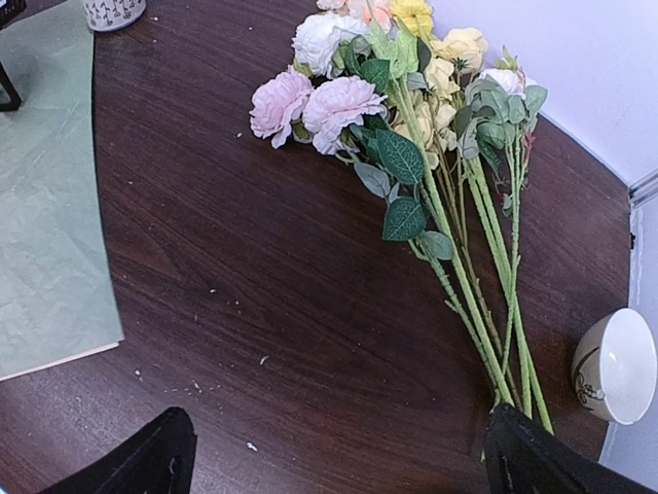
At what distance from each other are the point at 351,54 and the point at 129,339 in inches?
12.44

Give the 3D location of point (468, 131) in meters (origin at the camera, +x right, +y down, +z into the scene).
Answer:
(0.133, -0.113, 0.316)

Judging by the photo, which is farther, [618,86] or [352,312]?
[618,86]

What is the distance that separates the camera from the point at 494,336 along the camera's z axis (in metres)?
0.27

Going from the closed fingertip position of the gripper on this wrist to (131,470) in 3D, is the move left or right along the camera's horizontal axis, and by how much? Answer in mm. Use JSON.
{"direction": "left", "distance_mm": 49}

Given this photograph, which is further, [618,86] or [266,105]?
[618,86]

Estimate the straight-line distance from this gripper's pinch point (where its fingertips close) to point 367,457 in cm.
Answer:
18.6

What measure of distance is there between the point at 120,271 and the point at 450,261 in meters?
0.28

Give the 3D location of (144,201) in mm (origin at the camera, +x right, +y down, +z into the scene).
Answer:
(-167, -39, 275)

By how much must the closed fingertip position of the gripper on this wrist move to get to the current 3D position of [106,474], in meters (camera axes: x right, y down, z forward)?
(-0.052, -0.004, -0.038)

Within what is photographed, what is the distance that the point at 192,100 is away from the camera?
32.0 centimetres

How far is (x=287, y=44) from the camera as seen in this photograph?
37.4cm

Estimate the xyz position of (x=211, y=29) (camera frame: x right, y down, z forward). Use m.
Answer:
(-0.155, -0.273, 0.365)

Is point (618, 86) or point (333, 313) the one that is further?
point (618, 86)

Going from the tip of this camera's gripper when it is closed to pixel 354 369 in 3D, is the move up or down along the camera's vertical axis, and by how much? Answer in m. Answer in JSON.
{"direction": "down", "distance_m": 0.043}

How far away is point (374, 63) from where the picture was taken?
0.28 m

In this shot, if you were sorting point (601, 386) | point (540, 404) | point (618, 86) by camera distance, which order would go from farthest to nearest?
point (618, 86), point (540, 404), point (601, 386)

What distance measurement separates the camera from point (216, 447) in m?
0.22

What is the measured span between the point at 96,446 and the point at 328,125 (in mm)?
328

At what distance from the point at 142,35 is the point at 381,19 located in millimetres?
303

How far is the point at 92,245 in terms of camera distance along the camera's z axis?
0.25m

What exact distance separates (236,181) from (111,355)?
183 millimetres

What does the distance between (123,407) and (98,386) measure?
0.089 feet

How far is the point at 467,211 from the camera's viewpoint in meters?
0.34

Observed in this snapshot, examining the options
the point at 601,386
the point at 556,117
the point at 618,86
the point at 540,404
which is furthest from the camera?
the point at 556,117

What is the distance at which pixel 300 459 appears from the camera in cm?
23.0

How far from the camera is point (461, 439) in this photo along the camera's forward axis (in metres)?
0.26
